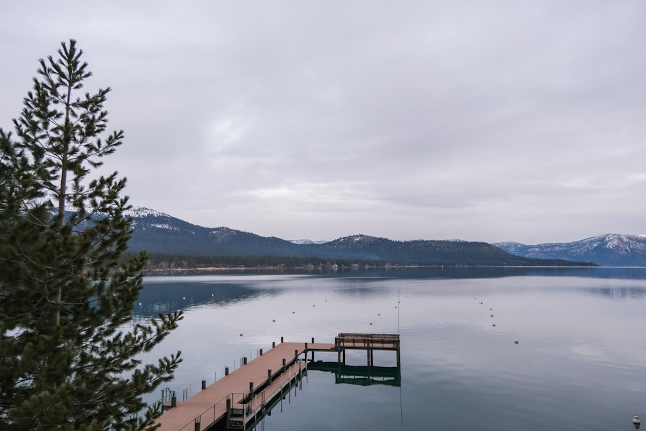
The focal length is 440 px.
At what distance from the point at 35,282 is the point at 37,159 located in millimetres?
4723

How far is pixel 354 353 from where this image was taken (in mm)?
57000

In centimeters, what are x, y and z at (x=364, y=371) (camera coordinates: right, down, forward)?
(457, 1715, 4831)

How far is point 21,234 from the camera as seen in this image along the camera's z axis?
574 inches

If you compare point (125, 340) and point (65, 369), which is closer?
point (65, 369)

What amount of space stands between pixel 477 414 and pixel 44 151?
108 feet

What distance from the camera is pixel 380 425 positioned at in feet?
106

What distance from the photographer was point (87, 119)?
1719 centimetres

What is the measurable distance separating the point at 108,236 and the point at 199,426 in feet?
50.1

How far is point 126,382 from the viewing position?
15953 millimetres

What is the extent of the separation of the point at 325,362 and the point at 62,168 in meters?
41.9

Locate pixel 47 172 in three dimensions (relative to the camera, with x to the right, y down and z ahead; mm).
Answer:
(-10197, -1578, 16297)

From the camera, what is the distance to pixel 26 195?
50.8ft

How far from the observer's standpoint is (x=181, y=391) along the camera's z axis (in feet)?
127

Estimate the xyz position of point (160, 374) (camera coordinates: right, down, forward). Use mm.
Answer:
(-6076, 5943, 16469)

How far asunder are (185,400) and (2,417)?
19.5 meters

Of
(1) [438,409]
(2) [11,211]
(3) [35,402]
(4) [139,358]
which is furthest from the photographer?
(4) [139,358]

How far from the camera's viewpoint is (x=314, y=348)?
5050cm

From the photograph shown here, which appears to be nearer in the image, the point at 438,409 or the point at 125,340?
the point at 125,340

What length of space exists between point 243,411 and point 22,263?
795 inches

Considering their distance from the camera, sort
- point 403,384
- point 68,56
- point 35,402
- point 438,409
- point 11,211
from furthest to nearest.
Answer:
point 403,384 > point 438,409 > point 68,56 > point 11,211 > point 35,402

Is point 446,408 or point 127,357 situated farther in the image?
point 446,408

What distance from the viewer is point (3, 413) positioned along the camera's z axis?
14.2 metres
